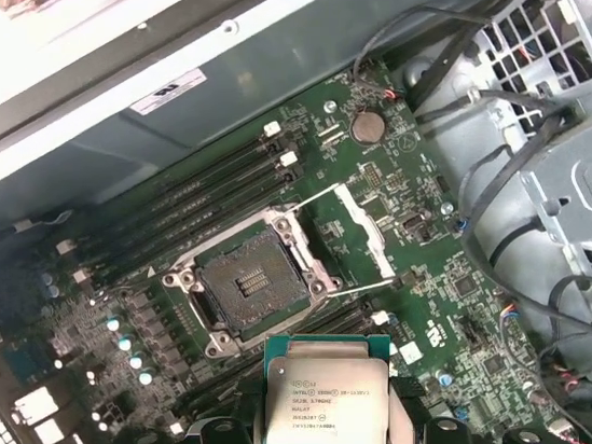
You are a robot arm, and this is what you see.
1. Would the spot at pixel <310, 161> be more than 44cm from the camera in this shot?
Nope
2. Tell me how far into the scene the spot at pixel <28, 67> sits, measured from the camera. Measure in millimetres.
292mm
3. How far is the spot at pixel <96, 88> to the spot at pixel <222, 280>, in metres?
0.172m
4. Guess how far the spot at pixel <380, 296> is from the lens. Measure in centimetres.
28.5cm
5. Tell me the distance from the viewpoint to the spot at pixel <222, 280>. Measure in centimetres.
28.1cm
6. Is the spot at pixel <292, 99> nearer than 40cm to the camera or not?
Yep
